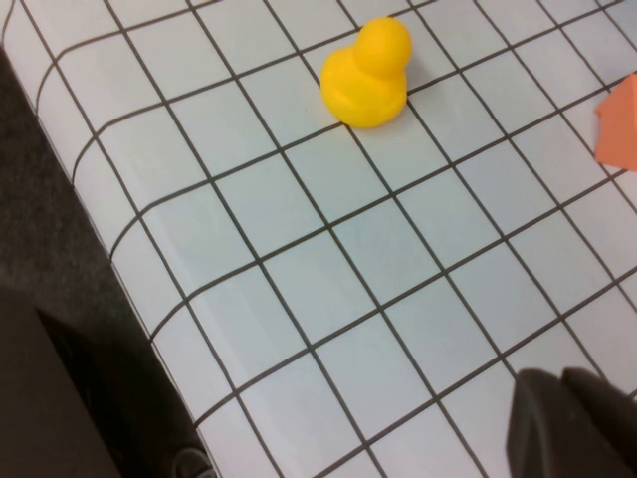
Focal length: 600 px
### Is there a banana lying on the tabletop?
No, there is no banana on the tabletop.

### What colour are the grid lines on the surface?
Black or dark grey

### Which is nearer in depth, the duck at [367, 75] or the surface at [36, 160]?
the duck at [367, 75]

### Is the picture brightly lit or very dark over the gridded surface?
Brightly lit

